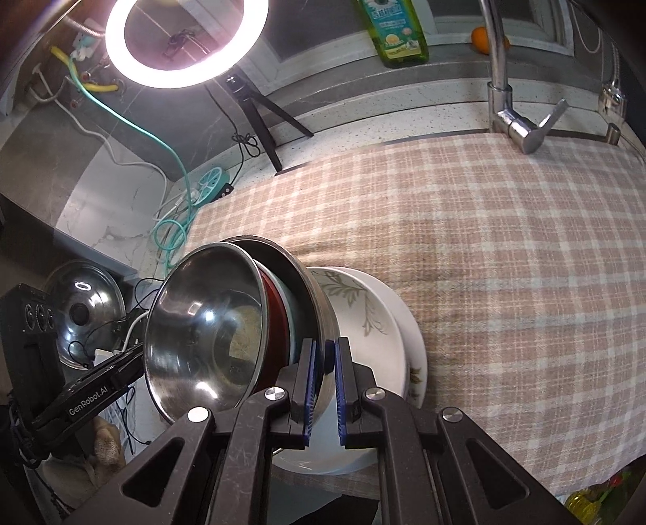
Is point (364, 261) nearer than 20 inches to the camera or not? Reply YES or NO. YES
I'd like the distance from the camera to point (476, 146). Measure in inches. Reply in plain English. Somewhere near 9.6 inches.
So how far away from us is point (351, 97) in this picture? Measure in inches. Reply in plain English. It's 14.6 inches away.
I need to know which is nearer the camera, point (453, 105) or point (236, 109). Reply in plain English. Closer: point (453, 105)
Estimate how far point (209, 251) lies from point (351, 97) in the physical scene. Measure in inches. Reply in plain English. roughly 16.2 inches
What's the camera depth reading for point (229, 311)? Measure in inches. Reply in plain English. The depth is 6.4 inches.
What distance is point (209, 251) from the camera at? Measure in inches. Reply in plain English. About 5.8 inches.
